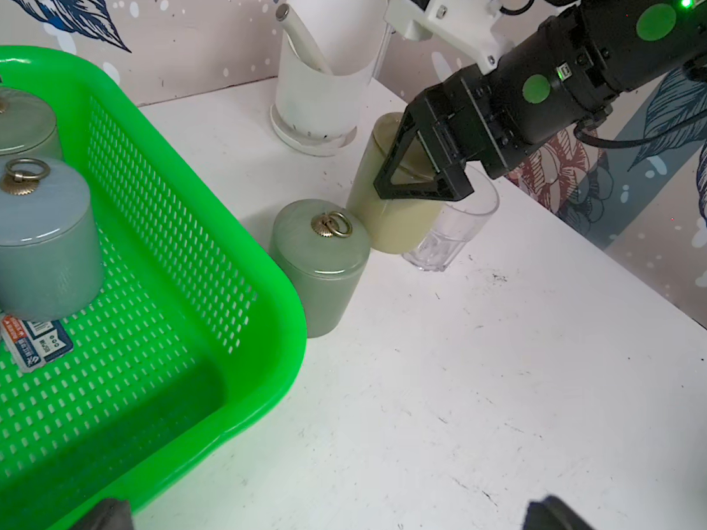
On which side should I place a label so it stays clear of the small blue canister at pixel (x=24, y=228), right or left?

right

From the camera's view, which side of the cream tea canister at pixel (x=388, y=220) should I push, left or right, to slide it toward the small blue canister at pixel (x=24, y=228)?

right

